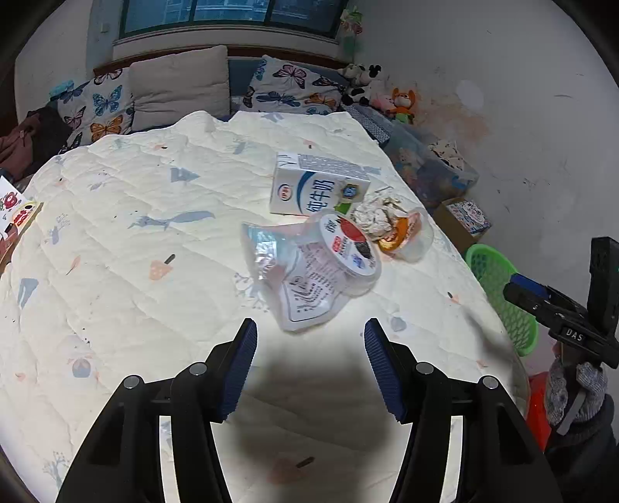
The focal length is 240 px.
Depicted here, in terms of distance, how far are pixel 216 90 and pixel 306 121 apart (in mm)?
1012

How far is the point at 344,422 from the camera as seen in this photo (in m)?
0.159

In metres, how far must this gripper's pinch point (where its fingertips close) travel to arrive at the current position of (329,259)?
0.079

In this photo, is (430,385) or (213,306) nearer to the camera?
(430,385)

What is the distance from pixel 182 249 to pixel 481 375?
1.208ft

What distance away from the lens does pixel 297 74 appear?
1119 millimetres

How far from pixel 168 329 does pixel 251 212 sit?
0.161m

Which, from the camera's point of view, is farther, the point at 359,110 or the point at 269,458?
the point at 359,110

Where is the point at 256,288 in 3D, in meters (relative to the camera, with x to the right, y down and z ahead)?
(-0.047, 0.023, 0.214)

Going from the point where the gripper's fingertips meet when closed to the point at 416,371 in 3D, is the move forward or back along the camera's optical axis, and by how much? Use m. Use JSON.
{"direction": "back", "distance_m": 0.057}

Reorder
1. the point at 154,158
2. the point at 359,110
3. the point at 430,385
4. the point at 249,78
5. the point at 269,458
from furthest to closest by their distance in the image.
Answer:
the point at 359,110 → the point at 249,78 → the point at 154,158 → the point at 269,458 → the point at 430,385

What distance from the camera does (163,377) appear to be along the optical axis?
0.478 feet

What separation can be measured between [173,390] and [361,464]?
166 millimetres

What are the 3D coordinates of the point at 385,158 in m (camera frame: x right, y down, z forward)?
(0.160, -0.218, 0.443)

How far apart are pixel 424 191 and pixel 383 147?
1.238 feet

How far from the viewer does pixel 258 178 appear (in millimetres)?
314

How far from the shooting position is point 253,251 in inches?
7.15

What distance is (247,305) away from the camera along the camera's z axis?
202 mm

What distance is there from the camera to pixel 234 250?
23.3cm

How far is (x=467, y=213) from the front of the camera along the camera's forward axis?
89.7 cm

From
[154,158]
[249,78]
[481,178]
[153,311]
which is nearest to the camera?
[153,311]

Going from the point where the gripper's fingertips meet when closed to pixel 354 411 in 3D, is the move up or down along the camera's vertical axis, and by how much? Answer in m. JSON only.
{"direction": "down", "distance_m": 0.087}

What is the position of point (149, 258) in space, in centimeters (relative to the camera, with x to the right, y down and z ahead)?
(-16.1, -0.5, 20.2)

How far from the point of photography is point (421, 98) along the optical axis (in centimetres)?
104.8

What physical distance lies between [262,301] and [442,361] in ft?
0.648

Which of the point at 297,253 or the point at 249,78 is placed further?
the point at 249,78

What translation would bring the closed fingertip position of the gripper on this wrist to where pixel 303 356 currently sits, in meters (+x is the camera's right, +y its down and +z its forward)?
(-0.004, 0.042, 0.056)
